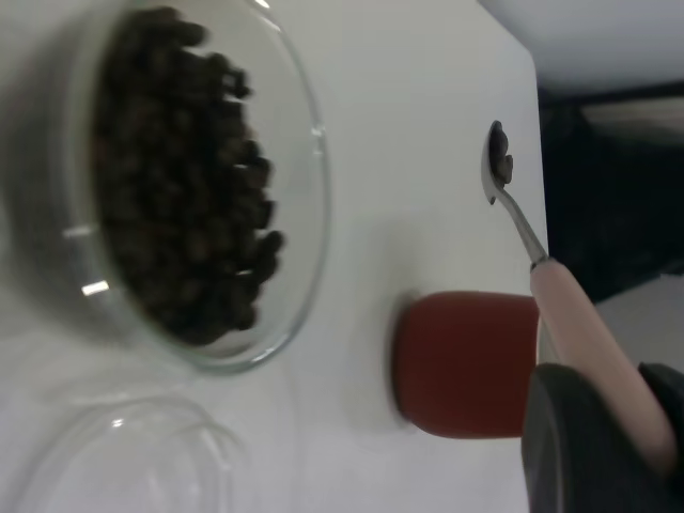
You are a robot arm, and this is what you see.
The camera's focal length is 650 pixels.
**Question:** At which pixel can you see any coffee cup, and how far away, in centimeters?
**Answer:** (466, 366), 38 centimetres

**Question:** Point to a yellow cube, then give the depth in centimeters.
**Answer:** not in this picture

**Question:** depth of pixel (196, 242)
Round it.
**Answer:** 14 centimetres

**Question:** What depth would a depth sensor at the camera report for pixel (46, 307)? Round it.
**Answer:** 19 centimetres

